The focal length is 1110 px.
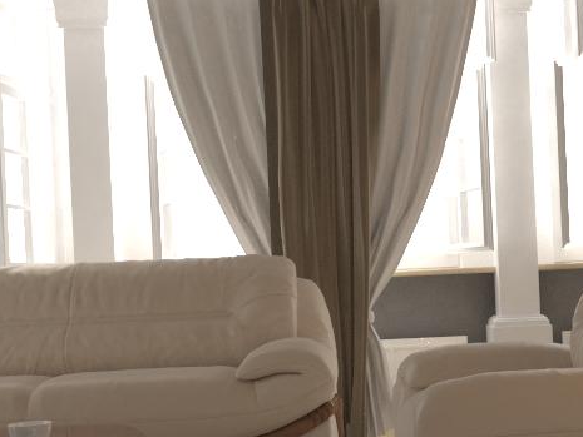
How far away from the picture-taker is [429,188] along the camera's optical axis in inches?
207

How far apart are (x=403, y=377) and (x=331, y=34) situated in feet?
7.54

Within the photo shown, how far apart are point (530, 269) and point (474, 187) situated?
0.51 metres

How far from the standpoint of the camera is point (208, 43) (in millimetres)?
5330

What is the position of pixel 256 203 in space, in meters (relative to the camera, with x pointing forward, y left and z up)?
(5.26, 0.16, 0.07)

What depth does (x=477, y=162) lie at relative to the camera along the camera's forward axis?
5.94 metres

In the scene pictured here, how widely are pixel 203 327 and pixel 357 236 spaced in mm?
1040

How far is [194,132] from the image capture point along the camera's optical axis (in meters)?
5.30

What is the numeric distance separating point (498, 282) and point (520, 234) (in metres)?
0.27

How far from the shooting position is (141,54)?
6.08m

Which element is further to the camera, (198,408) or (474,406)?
(198,408)

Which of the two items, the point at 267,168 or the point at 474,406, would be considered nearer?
the point at 474,406

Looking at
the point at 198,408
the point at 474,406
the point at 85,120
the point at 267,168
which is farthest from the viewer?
the point at 85,120

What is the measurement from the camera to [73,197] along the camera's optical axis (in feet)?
18.7

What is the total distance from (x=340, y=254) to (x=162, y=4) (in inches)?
56.3

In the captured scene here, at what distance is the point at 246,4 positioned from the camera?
5.33 m

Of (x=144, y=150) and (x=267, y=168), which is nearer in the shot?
(x=267, y=168)

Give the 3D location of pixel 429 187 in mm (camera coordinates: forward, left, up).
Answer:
(5258, -655, 150)

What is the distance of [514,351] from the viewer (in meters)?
3.29

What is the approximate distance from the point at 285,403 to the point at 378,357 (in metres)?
1.43

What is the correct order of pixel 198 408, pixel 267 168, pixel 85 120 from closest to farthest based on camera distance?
1. pixel 198 408
2. pixel 267 168
3. pixel 85 120

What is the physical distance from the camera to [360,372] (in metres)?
5.08

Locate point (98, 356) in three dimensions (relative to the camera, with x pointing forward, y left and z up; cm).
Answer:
(441, 74, -54)
